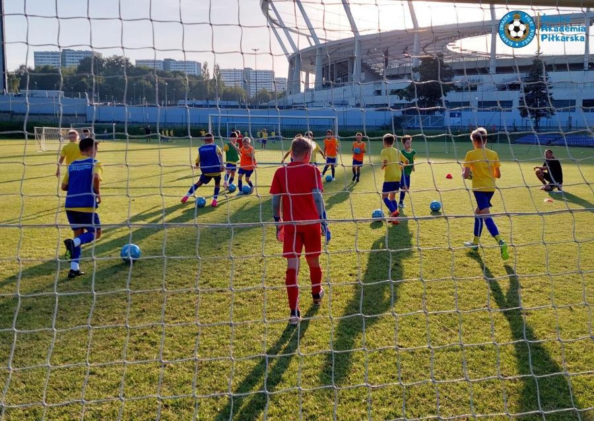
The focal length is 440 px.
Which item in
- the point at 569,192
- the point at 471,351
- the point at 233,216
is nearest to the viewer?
the point at 471,351

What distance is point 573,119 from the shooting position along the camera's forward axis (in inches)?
1224

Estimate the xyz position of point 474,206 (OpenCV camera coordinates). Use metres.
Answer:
(3.73, -0.08, 9.22)

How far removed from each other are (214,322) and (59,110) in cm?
267

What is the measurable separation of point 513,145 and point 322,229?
2710cm

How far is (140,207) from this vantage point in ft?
30.6

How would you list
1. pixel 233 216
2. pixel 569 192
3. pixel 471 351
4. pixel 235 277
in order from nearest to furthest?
pixel 471 351 < pixel 235 277 < pixel 233 216 < pixel 569 192

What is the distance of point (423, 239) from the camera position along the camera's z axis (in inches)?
265

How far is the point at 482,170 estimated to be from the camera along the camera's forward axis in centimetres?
588

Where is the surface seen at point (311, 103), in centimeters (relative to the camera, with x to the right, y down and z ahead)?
(23, -163, 668)

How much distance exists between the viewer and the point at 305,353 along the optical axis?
11.2 ft

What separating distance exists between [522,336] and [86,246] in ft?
18.8

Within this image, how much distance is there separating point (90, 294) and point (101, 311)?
49 cm

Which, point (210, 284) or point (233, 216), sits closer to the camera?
point (210, 284)

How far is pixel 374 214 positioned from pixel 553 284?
11.4 feet

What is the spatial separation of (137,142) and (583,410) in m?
32.8

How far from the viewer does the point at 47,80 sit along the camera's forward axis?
422 cm

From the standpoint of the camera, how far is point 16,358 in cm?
331

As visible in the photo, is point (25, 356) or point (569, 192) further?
point (569, 192)

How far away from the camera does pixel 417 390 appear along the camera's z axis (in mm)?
2979

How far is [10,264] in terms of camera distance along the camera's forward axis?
544cm

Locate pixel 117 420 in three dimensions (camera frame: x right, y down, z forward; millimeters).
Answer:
(-1093, 1278, 2670)

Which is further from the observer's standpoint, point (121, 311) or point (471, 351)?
point (121, 311)
